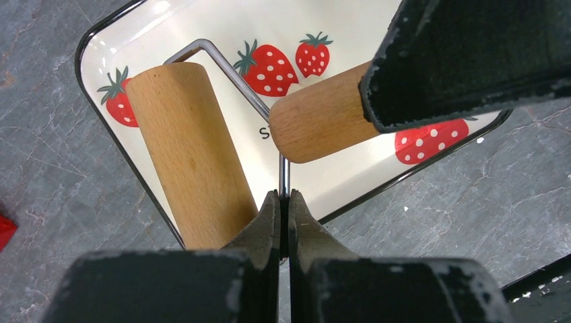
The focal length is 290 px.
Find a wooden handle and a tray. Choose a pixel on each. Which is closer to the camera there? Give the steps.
Wooden handle: pixel (171, 95), depth ≈ 12.8 cm
Tray: pixel (296, 35), depth ≈ 27.4 cm
Compare the depths: 12.8 < 27.4
Answer: wooden handle
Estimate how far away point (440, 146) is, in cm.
27.4
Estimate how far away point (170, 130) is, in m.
0.128
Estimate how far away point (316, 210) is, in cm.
29.0
